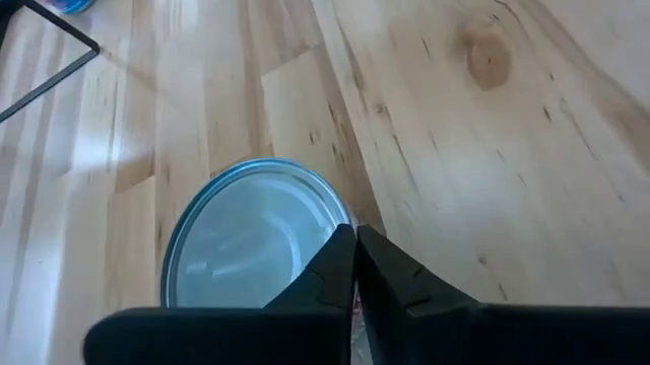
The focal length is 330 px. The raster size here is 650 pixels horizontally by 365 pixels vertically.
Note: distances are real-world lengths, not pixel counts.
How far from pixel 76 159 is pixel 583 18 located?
292 mm

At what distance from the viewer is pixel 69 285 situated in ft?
0.629

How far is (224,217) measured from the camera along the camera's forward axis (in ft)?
0.456

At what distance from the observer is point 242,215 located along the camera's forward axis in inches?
5.40

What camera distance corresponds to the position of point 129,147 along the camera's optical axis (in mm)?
206

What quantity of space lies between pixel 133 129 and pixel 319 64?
0.131 m

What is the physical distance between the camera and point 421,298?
0.061 m

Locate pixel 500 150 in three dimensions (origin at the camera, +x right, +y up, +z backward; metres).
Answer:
(0.063, 0.013, -0.118)

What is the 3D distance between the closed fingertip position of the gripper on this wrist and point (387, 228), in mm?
22

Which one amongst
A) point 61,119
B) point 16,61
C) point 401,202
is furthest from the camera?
point 16,61

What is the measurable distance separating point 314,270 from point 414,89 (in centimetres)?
9.7

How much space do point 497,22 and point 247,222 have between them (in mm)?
131

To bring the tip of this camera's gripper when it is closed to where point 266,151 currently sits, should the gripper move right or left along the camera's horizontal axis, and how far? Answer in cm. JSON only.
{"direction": "left", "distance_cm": 4.0}

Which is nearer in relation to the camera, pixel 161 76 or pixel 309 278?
pixel 309 278

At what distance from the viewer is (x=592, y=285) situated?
9.7 centimetres

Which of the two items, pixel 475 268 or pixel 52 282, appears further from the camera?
pixel 52 282

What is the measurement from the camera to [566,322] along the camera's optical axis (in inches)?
1.38

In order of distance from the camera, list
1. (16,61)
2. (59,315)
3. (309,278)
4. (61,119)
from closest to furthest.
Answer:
(309,278)
(59,315)
(61,119)
(16,61)

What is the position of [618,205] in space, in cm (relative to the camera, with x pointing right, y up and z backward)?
(9.0, -0.6, -10.0)

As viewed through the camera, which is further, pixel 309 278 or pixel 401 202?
pixel 401 202

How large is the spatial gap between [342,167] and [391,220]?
0.032m

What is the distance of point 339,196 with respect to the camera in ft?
0.455

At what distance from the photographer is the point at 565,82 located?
116mm

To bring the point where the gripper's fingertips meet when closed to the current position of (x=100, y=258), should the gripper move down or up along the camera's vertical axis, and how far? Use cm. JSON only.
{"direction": "down", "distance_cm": 2.3}

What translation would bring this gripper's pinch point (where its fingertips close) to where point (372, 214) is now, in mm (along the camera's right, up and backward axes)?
(8, 8, -21)

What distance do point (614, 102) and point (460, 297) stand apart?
0.098 metres

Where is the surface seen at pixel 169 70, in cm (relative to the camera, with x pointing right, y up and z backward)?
(-10.3, 7.5, -21.2)
